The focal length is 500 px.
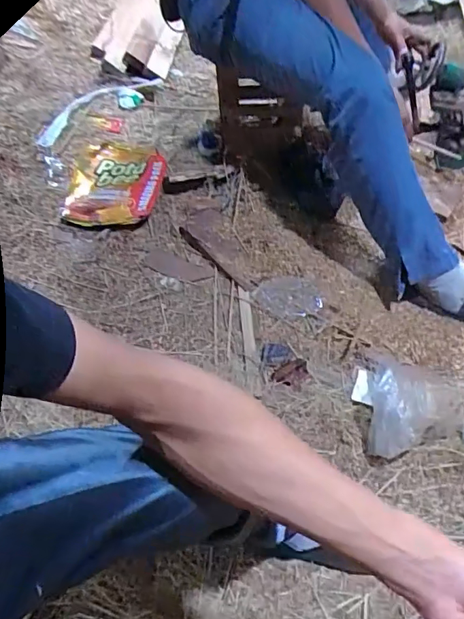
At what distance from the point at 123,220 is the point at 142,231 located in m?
0.051

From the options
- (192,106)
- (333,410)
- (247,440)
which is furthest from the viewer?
(192,106)

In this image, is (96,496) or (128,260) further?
(128,260)

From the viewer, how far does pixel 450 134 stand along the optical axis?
3.921 ft

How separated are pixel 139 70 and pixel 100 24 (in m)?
0.308

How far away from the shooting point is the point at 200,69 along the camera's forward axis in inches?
57.97

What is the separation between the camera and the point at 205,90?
1.377 m

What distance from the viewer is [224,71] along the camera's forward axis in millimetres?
1115

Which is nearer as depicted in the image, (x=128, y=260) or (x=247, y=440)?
(x=247, y=440)

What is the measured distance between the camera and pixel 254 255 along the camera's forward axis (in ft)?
3.681

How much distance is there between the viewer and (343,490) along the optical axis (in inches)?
14.20

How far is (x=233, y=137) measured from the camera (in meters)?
1.299

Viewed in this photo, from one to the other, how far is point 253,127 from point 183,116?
21.8cm

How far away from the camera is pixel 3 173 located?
3.690ft

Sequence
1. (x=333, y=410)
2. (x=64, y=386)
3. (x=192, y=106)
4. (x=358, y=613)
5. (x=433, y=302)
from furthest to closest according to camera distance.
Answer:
1. (x=192, y=106)
2. (x=433, y=302)
3. (x=333, y=410)
4. (x=358, y=613)
5. (x=64, y=386)

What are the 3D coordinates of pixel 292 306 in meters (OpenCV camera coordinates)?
(0.129, -0.006, 1.060)

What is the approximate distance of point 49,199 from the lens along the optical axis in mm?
1126

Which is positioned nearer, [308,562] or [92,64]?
[308,562]

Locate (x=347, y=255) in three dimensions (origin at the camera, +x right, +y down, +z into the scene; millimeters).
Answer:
(276, -130, 1187)

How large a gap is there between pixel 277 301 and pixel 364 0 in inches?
27.18

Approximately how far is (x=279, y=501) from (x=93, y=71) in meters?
1.379

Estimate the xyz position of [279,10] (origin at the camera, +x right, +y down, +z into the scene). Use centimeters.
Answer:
(8.4, -52.0, 86.4)

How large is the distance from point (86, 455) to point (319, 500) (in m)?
0.210
